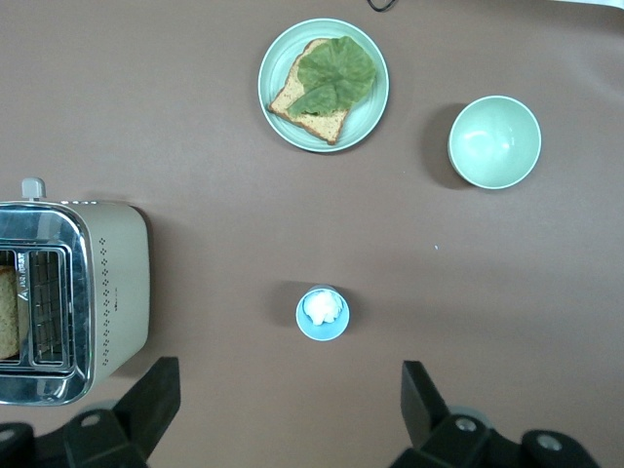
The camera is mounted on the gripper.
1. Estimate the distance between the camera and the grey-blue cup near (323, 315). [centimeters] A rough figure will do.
It's 59 centimetres away.
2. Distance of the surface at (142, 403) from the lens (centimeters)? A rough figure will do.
Maybe 12 centimetres.
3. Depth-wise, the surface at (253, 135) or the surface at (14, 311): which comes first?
It's the surface at (14, 311).
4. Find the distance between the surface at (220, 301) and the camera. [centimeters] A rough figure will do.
Estimated at 63 centimetres.
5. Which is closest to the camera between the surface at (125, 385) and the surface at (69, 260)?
That would be the surface at (69, 260).
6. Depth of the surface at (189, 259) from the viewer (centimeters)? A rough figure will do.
It's roughly 62 centimetres from the lens.
